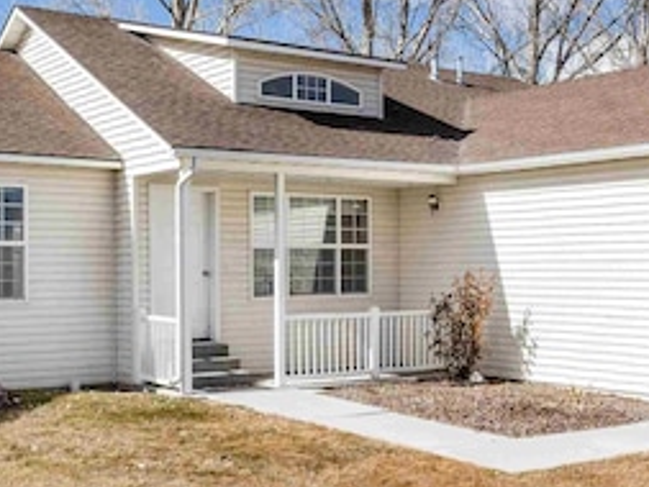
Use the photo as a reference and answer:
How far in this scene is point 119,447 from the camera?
352 inches

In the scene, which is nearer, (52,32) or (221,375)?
(221,375)

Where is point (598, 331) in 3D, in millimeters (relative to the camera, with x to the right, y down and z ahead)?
(3488, 1126, 12383)

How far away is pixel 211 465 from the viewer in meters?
8.28

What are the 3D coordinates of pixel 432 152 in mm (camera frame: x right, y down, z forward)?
(1590, -1329, 14496)

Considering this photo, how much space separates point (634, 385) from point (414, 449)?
424cm

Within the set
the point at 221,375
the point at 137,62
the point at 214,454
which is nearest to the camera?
the point at 214,454

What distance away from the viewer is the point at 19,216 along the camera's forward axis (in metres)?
12.9

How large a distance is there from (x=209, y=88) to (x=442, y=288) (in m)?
4.60

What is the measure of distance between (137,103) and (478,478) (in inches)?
296

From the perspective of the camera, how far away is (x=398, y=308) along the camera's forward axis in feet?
50.4

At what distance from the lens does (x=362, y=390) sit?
496 inches

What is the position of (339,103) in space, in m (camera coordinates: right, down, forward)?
(0.26, -2.21, 15.78)

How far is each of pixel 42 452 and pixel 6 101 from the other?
280 inches

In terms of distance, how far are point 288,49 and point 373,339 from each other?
4.56m

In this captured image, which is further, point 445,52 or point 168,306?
point 445,52

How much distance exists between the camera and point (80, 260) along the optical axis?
13.3 meters

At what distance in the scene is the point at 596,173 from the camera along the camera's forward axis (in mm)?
12440

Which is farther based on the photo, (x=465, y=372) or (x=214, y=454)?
(x=465, y=372)

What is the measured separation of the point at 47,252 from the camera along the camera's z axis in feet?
42.8

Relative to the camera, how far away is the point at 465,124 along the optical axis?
1618cm

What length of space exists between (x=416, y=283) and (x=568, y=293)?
293 cm

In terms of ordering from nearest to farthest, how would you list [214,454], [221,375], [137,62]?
[214,454], [221,375], [137,62]
